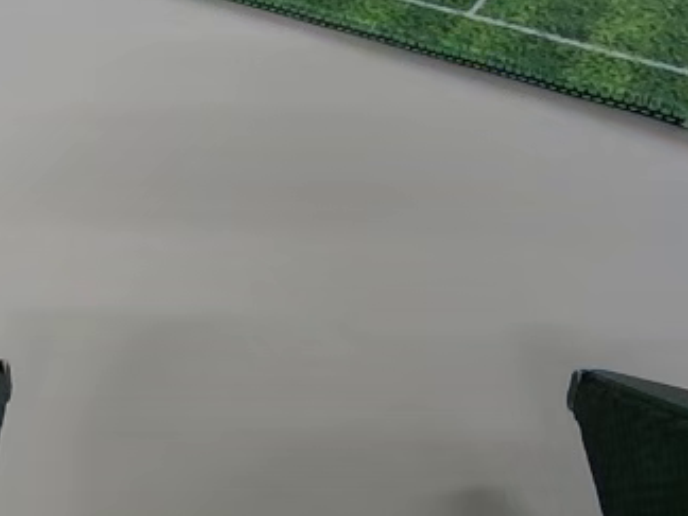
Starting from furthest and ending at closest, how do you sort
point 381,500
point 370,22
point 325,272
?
point 370,22 → point 325,272 → point 381,500

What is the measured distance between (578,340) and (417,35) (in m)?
0.082

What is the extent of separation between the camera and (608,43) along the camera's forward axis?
0.588ft

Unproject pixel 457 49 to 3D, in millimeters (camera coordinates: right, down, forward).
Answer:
(22, -41, 179)

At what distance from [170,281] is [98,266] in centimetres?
1.4

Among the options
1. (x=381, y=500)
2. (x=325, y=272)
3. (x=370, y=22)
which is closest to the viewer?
(x=381, y=500)

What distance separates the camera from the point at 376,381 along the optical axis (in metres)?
0.123

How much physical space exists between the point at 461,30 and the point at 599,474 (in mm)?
109

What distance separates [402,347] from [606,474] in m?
0.038

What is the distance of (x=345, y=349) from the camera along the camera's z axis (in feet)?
0.416

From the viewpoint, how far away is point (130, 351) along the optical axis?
126mm

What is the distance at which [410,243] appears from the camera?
0.470 feet

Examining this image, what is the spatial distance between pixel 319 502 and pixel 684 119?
9.9 cm

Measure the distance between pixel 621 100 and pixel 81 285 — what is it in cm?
10.3

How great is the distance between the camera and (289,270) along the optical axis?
0.138 metres

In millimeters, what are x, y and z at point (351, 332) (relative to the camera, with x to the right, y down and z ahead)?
(1, 11, 129)

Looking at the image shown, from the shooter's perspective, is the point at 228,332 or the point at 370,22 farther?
the point at 370,22

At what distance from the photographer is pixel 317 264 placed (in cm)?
14.0

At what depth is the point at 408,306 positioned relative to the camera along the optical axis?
0.133 metres

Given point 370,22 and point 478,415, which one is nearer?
point 478,415

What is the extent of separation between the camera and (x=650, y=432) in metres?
0.087

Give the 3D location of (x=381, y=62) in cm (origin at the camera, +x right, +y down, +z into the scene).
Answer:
(0.7, -4.0, 18.1)
